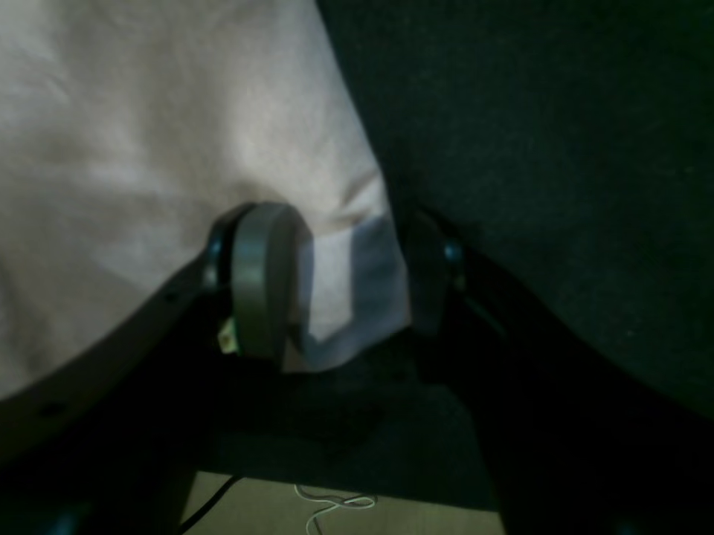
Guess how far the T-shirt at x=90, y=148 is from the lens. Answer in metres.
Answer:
0.121 metres
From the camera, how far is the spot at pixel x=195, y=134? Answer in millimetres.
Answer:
118 millimetres
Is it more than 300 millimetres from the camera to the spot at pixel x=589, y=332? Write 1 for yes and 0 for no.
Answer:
0
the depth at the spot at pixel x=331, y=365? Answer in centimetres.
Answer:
14.3 centimetres
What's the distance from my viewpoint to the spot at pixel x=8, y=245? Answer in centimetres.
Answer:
13.7 centimetres
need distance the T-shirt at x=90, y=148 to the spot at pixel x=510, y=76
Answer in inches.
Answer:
4.9 inches
